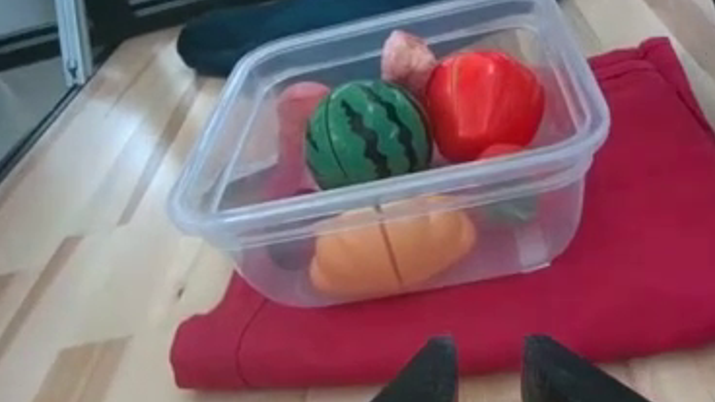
Prompt: Relative to the gripper's current aim, how far over and up or down is the green striped toy melon?
A. 1.4 in to the right and 0.1 in up
B. 1.4 in to the left and 0.1 in up
Response: B. 1.4 in to the left and 0.1 in up

Prompt: If the hand keeps moving straight where it points, how far until the fingertips are level with the green striped toy melon?
A. 62.3 in
B. 30.5 in
C. 15.0 in
D. 7.3 in
Response: D. 7.3 in

